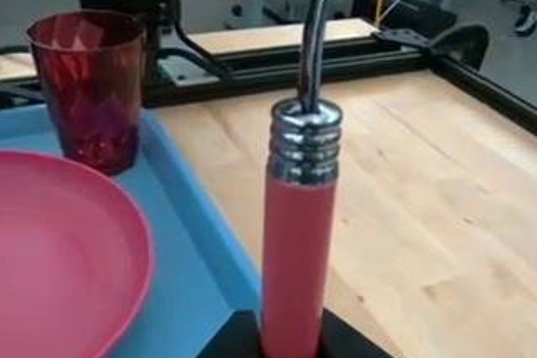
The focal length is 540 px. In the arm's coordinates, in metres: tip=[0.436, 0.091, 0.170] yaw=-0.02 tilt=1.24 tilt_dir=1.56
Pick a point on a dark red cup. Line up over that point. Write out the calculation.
Dark red cup: at (106, 69)
Going straight down, the gripper lands at: (271, 330)
Gap right in the image ≈ -0.094 m
Gap up in the image ≈ 0.306 m
Image right, in the arm's axes = (cos(yaw), sin(yaw)) = (cos(-0.02), sin(-0.02)) = (1.000, -0.020)
Image up, in the arm's axes = (-sin(yaw), cos(yaw)) = (0.020, 1.000)
Move = gap right · image right + gap up · image up = -0.094 · (1.000, -0.020) + 0.306 · (0.020, 1.000) = (-0.088, 0.308) m
Goal = tip + move = (0.436, 0.091) + (-0.088, 0.308) = (0.348, 0.399) m
Length of the move = √((-0.088)² + 0.308²) = 0.320 m
Lined up to begin with (within 0.02 m)? 0.320 ≥ 0.02, so no
